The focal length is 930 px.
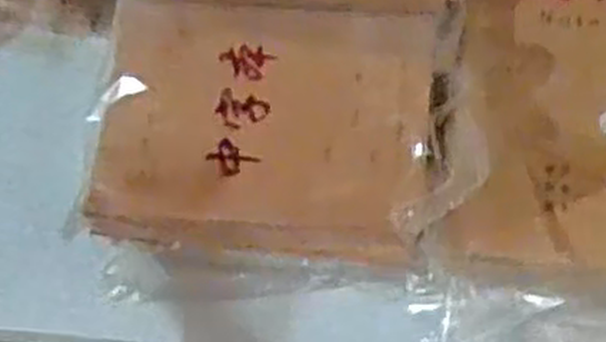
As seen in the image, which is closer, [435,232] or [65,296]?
[435,232]

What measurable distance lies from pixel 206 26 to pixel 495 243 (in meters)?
0.212

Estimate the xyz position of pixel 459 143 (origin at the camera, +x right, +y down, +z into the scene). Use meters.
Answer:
(0.087, -0.015, 0.511)

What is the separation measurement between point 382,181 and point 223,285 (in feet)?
0.351

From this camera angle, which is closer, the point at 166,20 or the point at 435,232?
the point at 435,232

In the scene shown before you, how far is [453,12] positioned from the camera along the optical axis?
1.753ft

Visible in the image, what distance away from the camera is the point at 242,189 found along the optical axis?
1.731 ft

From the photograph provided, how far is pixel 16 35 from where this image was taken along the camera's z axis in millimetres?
644

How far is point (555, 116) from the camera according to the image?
51.9 cm

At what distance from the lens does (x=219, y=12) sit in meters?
0.559

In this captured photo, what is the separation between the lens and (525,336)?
50.1 centimetres

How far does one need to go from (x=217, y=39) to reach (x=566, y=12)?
0.687 ft

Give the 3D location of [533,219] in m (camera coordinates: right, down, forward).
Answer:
(0.127, 0.027, 0.501)

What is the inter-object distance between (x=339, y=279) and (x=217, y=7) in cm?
17.5

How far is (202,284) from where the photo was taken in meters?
0.538

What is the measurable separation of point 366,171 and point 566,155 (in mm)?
114

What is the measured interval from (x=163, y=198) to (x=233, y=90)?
0.241ft

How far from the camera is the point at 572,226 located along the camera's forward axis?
49.9 cm

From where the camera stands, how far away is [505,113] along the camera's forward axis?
0.520 m

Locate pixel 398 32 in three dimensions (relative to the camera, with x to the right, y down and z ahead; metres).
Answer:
(0.055, -0.081, 0.539)
